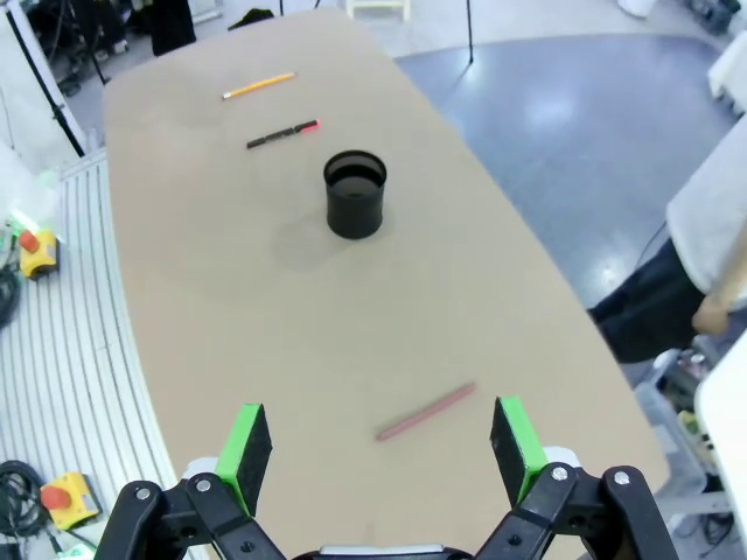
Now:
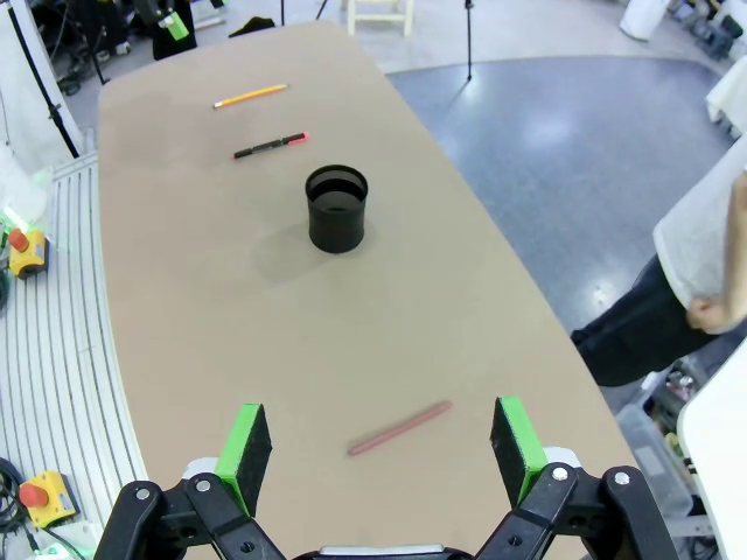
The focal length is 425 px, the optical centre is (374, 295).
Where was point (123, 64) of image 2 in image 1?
[122, 63]
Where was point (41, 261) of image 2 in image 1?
[53, 261]
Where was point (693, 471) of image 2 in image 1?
[711, 447]
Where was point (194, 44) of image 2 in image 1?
[193, 39]
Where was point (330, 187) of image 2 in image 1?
[348, 172]
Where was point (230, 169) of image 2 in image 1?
[244, 159]
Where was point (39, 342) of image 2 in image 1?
[54, 343]
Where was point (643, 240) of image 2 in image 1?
[652, 218]
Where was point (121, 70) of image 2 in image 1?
[122, 68]
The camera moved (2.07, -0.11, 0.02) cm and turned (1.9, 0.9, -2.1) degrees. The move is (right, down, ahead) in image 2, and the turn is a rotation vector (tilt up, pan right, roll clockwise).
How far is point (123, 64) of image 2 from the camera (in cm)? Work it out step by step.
In image 1: (122, 63)
Lens distortion: too large to triangulate
Depth ≈ 217.8 cm
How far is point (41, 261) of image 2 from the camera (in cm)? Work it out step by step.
In image 1: (53, 261)
Lens distortion: too large to triangulate
Depth ≈ 67.1 cm
